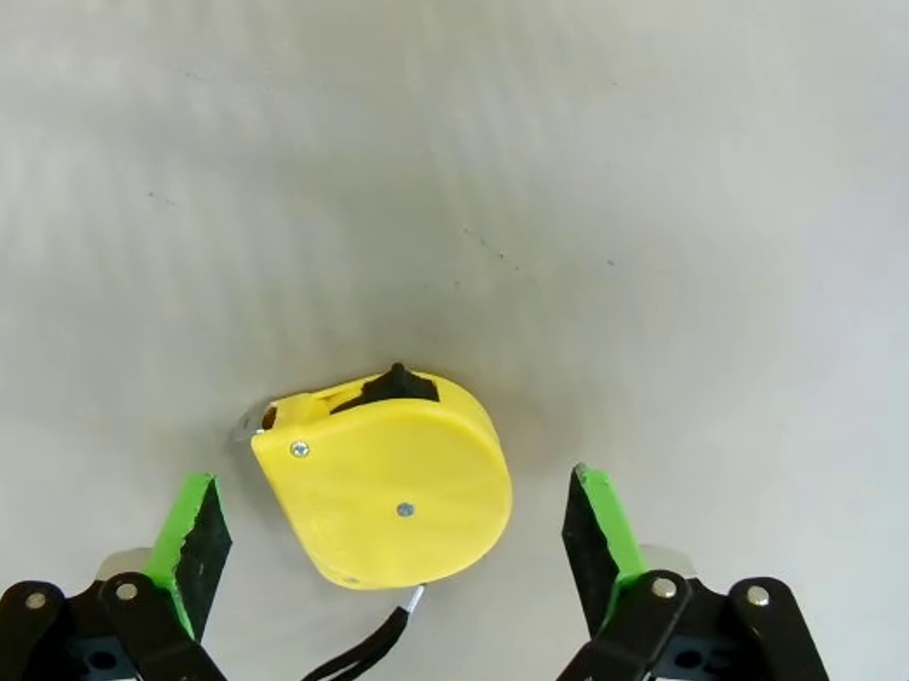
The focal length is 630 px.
Operator: Measure the width of the yellow tape measure from the image. A rough figure will do.
Robot: Around 6 centimetres.
Operator: Let me know the depth of the yellow tape measure. A rough figure will do.
Robot: Around 15 centimetres.
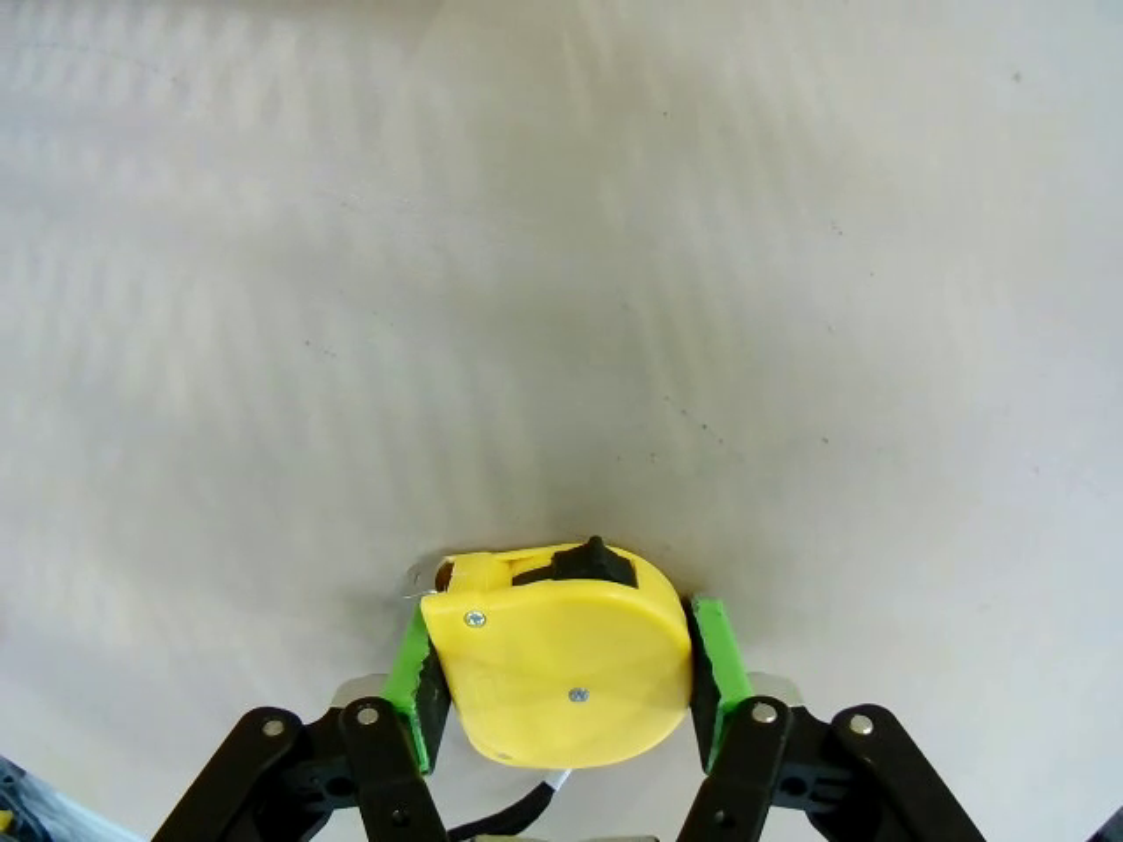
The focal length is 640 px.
Operator: Measure the width of the tape measure from the image. A rough figure will do.
Robot: Around 5 centimetres.
Operator: Let me know the depth of the tape measure. A rough figure will do.
Robot: Around 12 centimetres.
